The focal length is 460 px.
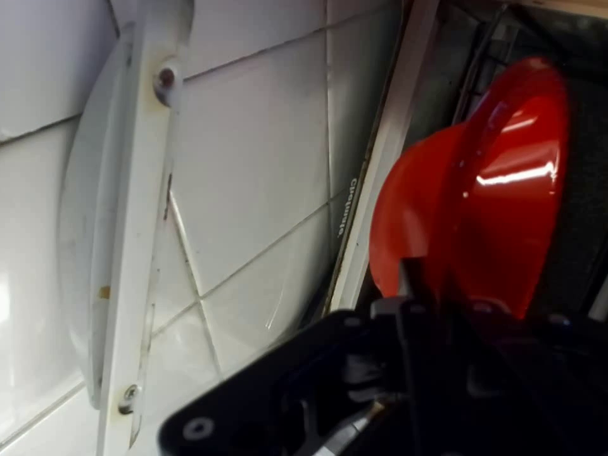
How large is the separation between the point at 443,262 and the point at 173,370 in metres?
0.171

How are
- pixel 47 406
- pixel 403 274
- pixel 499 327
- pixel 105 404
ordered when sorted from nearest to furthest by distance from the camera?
pixel 499 327, pixel 403 274, pixel 105 404, pixel 47 406

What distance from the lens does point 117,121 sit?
146 millimetres

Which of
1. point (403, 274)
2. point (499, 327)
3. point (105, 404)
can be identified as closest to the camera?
point (499, 327)

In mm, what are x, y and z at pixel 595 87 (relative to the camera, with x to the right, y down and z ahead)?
(259, -125, 394)

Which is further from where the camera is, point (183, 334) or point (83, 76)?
point (183, 334)

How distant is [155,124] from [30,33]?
4.5 cm

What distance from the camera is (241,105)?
21.8 centimetres

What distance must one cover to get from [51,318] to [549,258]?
17.06 inches

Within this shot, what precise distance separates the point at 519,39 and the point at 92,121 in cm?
29.4

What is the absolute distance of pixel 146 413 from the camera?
0.252 m

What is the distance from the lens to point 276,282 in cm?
30.1

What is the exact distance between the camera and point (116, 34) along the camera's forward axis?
6.43 inches

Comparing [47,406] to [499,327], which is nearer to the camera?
[499,327]

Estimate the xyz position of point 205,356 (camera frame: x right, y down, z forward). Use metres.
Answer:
(-0.056, 0.074, 0.272)

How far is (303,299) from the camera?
340 mm

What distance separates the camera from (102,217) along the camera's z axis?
15.8cm

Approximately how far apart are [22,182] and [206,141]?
0.074 metres

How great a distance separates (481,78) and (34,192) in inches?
11.63

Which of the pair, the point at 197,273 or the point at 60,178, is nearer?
the point at 60,178

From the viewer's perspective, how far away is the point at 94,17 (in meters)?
0.156

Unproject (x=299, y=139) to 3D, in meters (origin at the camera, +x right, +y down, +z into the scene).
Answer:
(-0.002, -0.049, 0.261)

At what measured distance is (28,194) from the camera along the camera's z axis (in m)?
0.163
